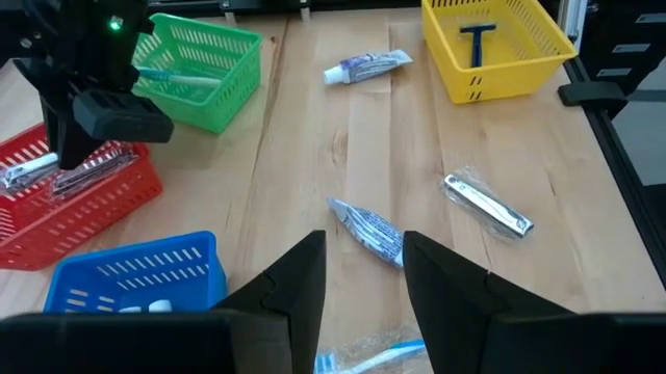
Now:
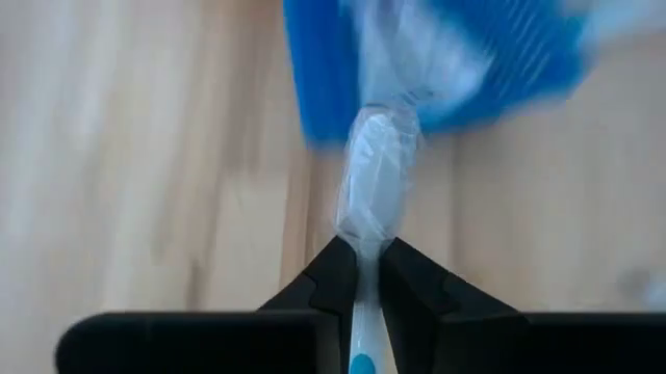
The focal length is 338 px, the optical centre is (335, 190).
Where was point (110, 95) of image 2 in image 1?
out of view
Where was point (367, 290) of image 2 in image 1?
moved
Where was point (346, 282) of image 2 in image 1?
on the gripper
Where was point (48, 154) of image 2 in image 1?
out of view
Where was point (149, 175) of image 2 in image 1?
out of view
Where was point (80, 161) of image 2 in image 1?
out of view
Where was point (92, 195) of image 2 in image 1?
out of view
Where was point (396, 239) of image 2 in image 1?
on the gripper
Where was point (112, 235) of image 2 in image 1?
out of view
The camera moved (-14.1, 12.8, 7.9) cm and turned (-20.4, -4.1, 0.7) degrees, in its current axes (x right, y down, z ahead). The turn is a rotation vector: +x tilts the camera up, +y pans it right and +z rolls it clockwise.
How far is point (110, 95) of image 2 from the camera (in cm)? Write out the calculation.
In image 1: out of view, so can't triangulate
Depth ≈ 22.7 cm
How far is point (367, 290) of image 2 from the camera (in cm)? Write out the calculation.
In image 1: it moved, so can't triangulate
Depth ≈ 9.4 cm
